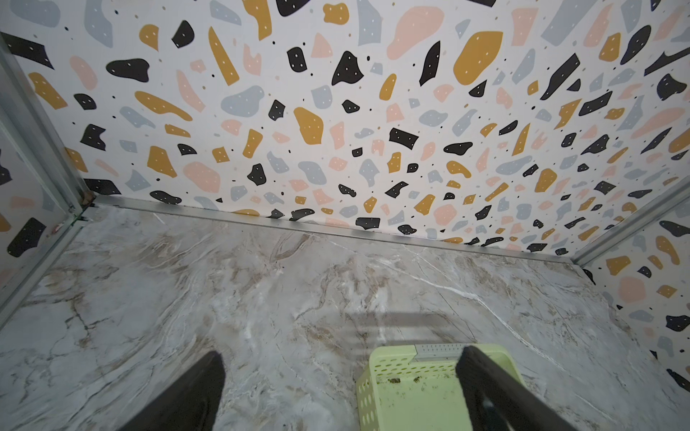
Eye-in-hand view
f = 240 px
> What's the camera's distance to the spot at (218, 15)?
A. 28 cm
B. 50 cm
A
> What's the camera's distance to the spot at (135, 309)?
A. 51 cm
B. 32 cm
B
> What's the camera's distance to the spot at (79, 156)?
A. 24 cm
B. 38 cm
B
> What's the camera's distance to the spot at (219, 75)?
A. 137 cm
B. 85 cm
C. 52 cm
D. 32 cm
D
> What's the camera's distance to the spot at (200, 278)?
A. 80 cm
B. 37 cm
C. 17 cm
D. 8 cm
B
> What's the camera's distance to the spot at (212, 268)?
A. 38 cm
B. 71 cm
A
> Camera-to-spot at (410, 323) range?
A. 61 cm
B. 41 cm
B
